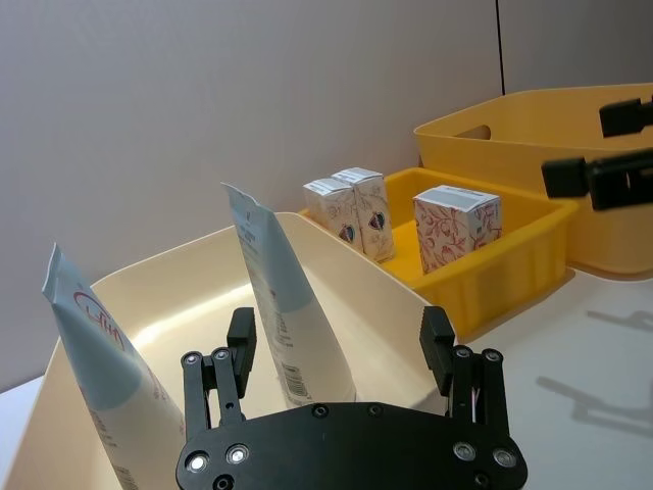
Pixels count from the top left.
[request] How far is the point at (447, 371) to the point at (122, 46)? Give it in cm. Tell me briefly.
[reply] They're about 41.3 cm apart.
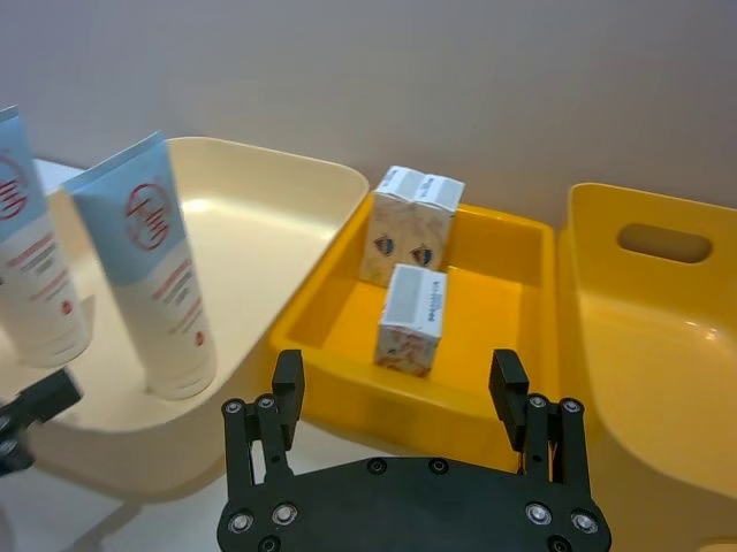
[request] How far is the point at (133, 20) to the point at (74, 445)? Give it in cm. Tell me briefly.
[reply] They're about 43.1 cm apart.
